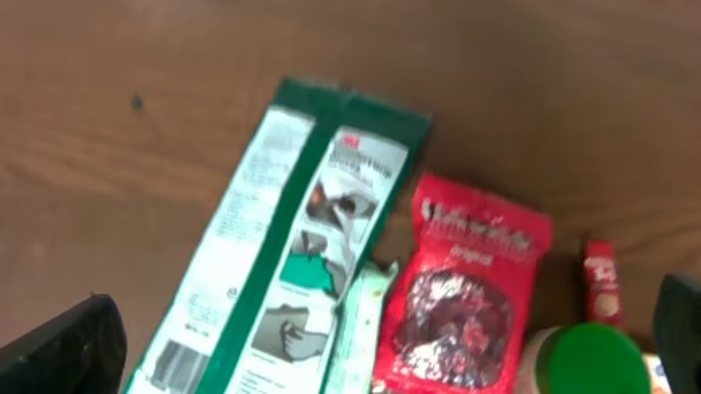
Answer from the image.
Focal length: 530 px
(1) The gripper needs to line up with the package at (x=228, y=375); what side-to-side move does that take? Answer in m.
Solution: left 0.099m
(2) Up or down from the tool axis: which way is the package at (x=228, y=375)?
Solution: down
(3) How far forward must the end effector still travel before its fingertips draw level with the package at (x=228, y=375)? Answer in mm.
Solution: 177mm
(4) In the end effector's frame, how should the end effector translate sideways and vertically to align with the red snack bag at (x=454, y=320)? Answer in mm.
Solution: right 55mm; down 202mm
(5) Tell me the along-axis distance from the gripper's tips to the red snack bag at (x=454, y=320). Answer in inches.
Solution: 8.5in
